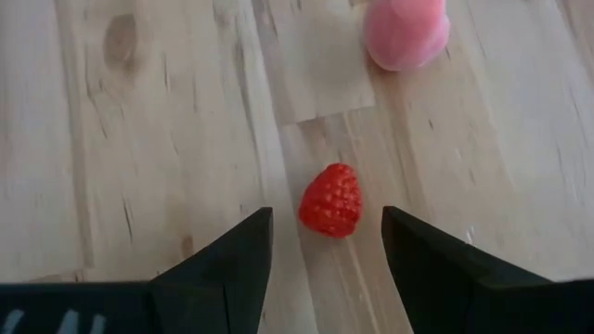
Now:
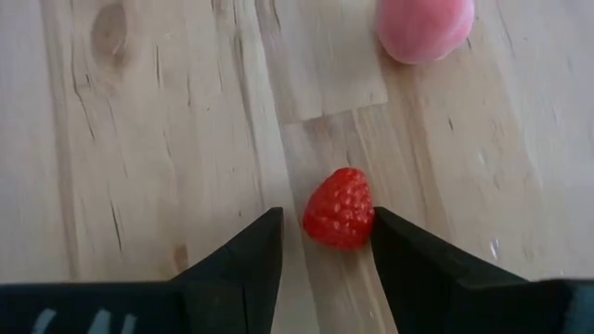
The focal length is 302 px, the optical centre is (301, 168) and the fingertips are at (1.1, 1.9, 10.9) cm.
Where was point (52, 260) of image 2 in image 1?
[68, 252]
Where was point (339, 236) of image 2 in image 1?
[330, 222]
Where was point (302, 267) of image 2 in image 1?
[298, 253]
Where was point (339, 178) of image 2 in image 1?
[330, 173]
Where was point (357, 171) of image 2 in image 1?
[347, 166]
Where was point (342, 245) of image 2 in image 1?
[333, 231]
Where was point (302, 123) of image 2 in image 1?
[297, 124]
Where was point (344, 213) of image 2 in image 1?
[335, 202]
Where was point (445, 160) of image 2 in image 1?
[427, 156]
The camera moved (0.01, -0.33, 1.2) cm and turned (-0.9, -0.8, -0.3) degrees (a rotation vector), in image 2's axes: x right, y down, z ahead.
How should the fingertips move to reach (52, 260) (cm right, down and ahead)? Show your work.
Same point in image 1: (68, 252)
Lens distortion: small
With the camera's turn undone = (68, 252) rotated by (0.9, 0.8, 0.3) degrees = (75, 245)
Disparity in x = 75 - 52 = 23 px
Pixels from centre = 75 - 301 = -226 px
Depth = (focal length * move right - pixels from centre * move ahead) / disparity = (302 * 0.01 - (-226) * 1.2) / 23 = (3.02 - (-271.2)) / 23 = 274.22 / 23 = 11.9 cm
Right of the camera: about -10.0 cm
Down from the camera: about 3.7 cm
From the fingertips = (right, down, depth) - fingertips = (-10.0, 3.7, 11.9) - (1.1, 1.9, 10.9) = (-11.1, 1.8, 1.0) cm
Would the fingertips close on that exact spot? no
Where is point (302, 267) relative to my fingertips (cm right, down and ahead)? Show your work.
Same point in image 1: (298, 253)
Lens distortion: small
With the camera's turn undone = (298, 253) rotated by (0.9, 0.8, 0.3) degrees = (302, 248)
Disparity in y = 248 - 267 = -19 px
Pixels from centre = 248 - 168 = 80 px
Depth = (focal length * move down - pixels from centre * move ahead) / disparity = (302 * (-0.33) - 80 * 1.2) / (-19) = (-99.66 - 96) / (-19) = -195.66 / (-19) = 10.3 cm
Right of the camera = (x - centre x) * depth / focal length = (302 - 301) * 10.3 / 302 = 0.0 cm
Down from the camera = (y - centre y) * depth / focal length = (267 - 168) * 10.3 / 302 = 3.4 cm
From the fingertips = (right, down, depth) - fingertips = (0.0, 3.4, 10.3) - (1.1, 1.9, 10.9) = (-1.1, 1.5, -0.6) cm
Would the fingertips close on that exact spot? maybe
